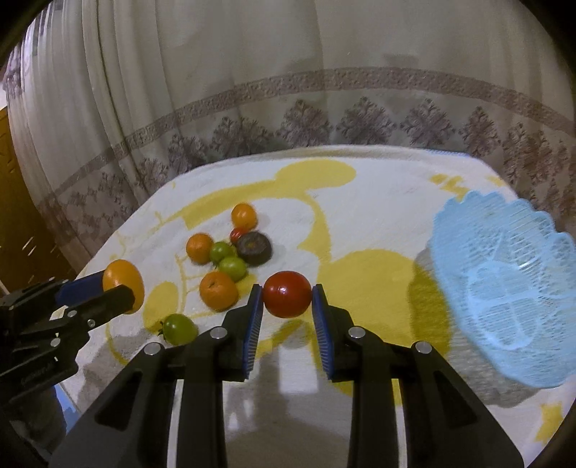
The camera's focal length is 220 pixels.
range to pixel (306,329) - 182 mm
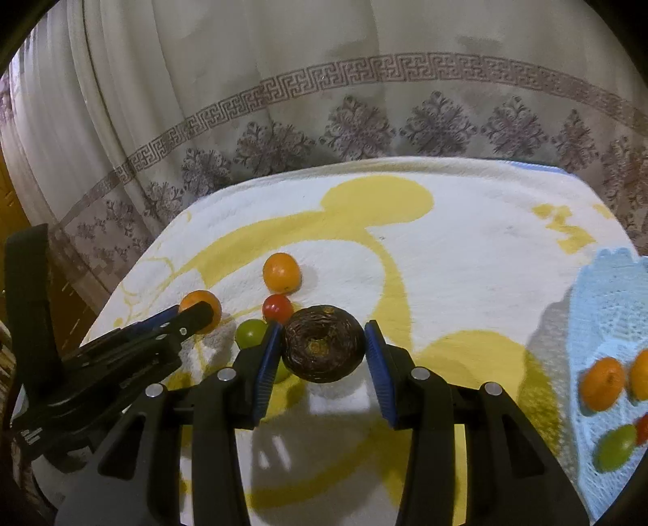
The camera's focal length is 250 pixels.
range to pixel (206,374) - 192 mm
